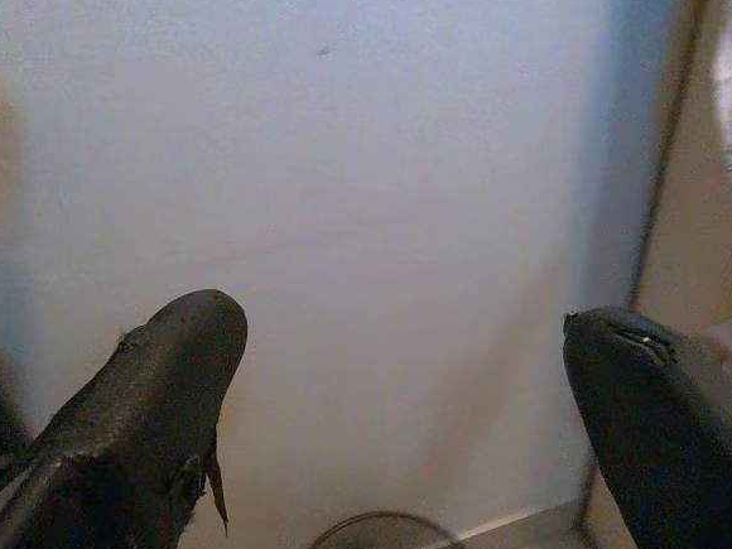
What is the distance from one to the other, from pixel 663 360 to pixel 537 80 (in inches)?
20.17

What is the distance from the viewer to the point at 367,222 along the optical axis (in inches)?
21.11

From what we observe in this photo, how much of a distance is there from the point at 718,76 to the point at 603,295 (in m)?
0.314

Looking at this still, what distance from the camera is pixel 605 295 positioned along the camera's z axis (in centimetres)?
69.1

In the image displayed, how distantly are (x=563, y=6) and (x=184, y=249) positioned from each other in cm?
43.2

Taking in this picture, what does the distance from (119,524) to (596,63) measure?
0.598m

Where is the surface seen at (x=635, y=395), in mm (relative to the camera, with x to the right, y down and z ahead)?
(41, 18, 77)

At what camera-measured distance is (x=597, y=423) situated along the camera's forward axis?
0.088m

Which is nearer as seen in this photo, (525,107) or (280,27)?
(280,27)

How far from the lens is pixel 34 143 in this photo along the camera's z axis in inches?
16.04

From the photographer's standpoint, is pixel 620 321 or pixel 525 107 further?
pixel 525 107

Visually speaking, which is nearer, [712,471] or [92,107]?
[712,471]

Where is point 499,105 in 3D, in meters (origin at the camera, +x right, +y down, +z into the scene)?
(0.135, -0.171, 0.523)

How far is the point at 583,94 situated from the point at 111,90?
45.7cm

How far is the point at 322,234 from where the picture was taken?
52.6 centimetres

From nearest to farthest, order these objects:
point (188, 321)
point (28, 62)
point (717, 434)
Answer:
point (717, 434), point (188, 321), point (28, 62)

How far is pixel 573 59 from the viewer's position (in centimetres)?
52.5

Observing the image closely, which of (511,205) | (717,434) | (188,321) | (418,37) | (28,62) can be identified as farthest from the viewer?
(511,205)

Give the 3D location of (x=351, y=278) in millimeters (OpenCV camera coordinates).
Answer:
(-16, 4, 559)

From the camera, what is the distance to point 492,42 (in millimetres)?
492

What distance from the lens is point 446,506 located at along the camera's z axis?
0.793 meters

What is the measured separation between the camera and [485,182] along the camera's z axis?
55.8 centimetres

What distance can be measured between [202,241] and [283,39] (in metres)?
0.196
